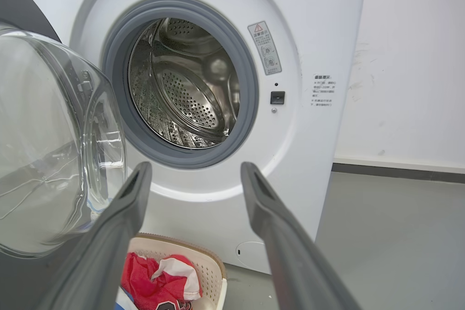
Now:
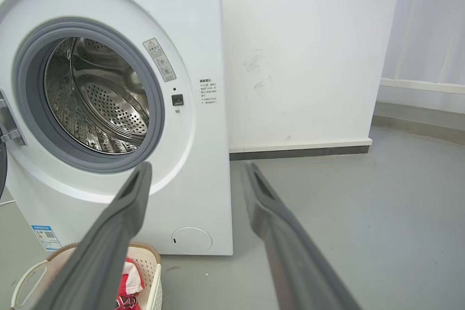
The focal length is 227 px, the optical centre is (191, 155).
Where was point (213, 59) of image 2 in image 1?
[339, 50]
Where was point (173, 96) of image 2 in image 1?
[273, 93]
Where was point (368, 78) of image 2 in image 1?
out of view
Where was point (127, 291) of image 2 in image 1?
[185, 296]
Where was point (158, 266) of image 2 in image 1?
[223, 281]
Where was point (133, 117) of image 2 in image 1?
[204, 109]
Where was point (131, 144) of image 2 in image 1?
[199, 137]
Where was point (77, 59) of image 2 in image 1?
[157, 44]
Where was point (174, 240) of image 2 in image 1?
[238, 251]
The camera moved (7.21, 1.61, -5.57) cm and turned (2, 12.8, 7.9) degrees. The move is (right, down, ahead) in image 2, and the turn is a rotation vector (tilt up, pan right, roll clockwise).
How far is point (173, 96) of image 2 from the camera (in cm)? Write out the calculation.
In image 1: (273, 93)
Lens distortion: small
Corrected for the turn = (273, 93) rotated by (-2, -12.8, -7.9) degrees = (211, 98)
Shift in x = 211 - 173 = 38 px
Pixels from centre = 211 - 191 = 20 px
Depth = (focal length × move right - pixels from centre × move ahead) / shift = (227 × 7.21 - 20 × (-5.57)) / 38 = (1636.67 - (-111.4)) / 38 = 1748.07 / 38 = 46.0 cm
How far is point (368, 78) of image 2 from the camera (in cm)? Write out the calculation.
In image 1: out of view, so can't triangulate
Estimated depth ≈ 93.6 cm
